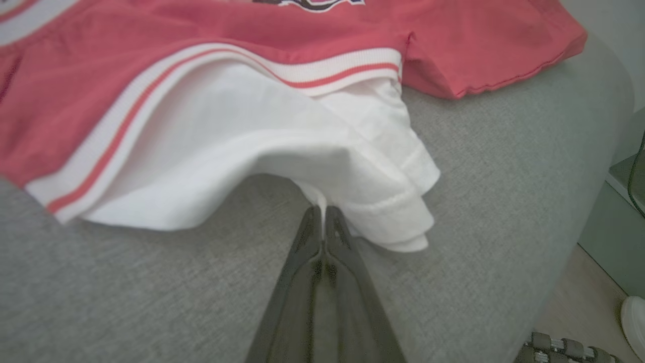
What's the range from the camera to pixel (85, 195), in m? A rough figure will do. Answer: approximately 0.07 m
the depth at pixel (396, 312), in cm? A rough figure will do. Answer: approximately 9 cm
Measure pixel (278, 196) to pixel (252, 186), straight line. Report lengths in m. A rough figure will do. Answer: approximately 0.01 m
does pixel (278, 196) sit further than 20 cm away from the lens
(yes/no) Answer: no
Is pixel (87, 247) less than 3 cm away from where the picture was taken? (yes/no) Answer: no
